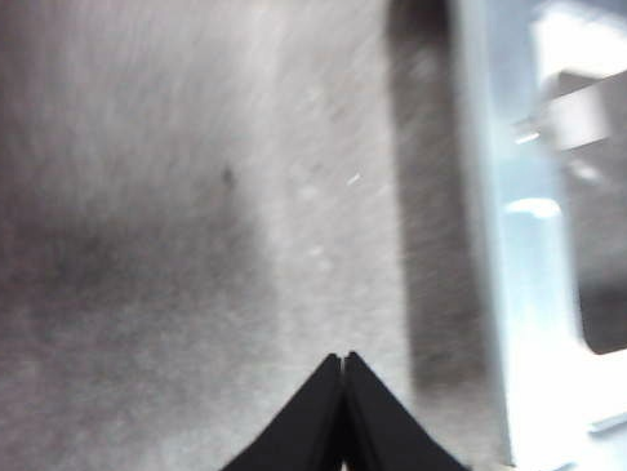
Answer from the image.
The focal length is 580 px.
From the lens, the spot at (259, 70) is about 17 centimetres away.
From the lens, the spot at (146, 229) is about 15 centimetres away.
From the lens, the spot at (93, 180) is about 14 centimetres away.
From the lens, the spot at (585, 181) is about 24 centimetres away.
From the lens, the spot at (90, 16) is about 15 centimetres away.
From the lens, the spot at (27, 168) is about 14 centimetres away.
